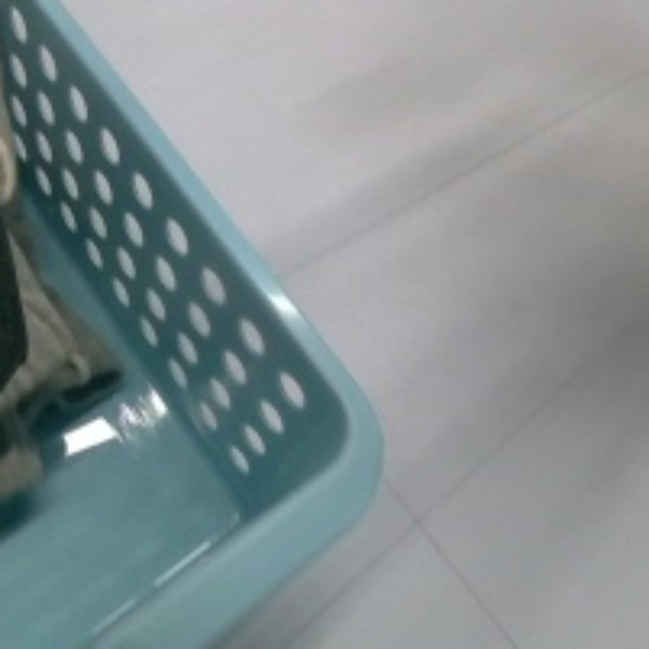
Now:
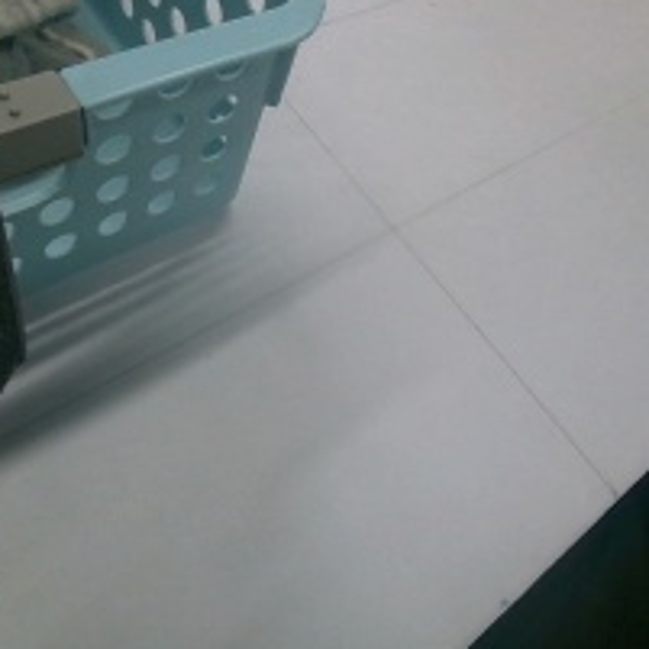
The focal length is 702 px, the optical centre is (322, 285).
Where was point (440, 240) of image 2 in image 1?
[467, 531]
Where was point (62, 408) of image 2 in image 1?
out of view
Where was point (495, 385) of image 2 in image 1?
out of view
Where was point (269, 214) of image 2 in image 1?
hidden
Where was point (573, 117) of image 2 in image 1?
[588, 343]
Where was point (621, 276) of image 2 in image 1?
out of view
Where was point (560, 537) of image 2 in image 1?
out of view
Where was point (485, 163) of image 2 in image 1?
[506, 418]
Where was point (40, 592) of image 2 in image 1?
out of view
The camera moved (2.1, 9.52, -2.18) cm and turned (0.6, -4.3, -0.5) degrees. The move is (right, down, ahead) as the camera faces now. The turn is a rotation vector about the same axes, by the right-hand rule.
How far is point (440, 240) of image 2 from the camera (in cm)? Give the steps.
Same point in image 1: (467, 531)
Lens distortion: small
Corrected for the turn = (467, 531) rotated by (-0.6, 4.3, 0.5) degrees = (521, 545)
Shift in y = 545 − 240 = 305 px
Pixels from centre = 545 − 285 = 260 px
Depth = (focal length × move down − pixels from centre × move ahead) ÷ shift = (702 × 9.52 − 260 × (-2.18)) ÷ 305 = (6683.04 − (-566.8)) ÷ 305 = 7249.84 ÷ 305 = 23.8 cm
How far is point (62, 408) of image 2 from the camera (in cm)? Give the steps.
Same point in image 1: out of view, so can't triangulate
Estimated depth ≈ 17.7 cm
